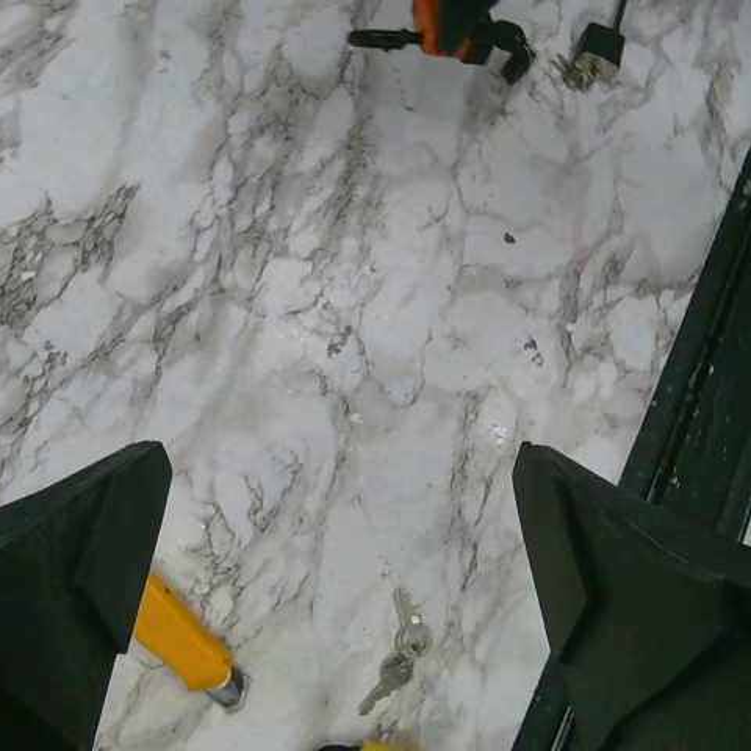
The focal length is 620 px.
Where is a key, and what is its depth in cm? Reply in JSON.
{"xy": [399, 665], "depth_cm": 36.1}
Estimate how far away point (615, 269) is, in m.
0.444
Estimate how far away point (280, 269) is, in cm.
40.7
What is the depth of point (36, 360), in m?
0.371
